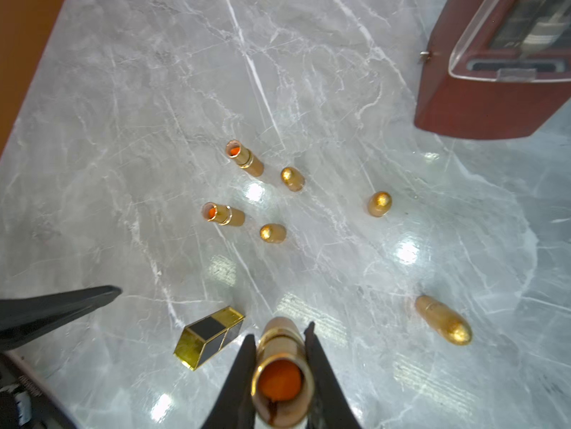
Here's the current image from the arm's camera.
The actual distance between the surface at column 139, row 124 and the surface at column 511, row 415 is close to 48.1cm.
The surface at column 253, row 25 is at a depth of 29.9cm.
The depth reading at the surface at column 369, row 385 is 22.0cm.
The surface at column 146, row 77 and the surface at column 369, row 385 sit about 44.2cm from each other.
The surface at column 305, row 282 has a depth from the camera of 24.5cm.
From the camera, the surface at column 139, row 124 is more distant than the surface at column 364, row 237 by 9.5cm.
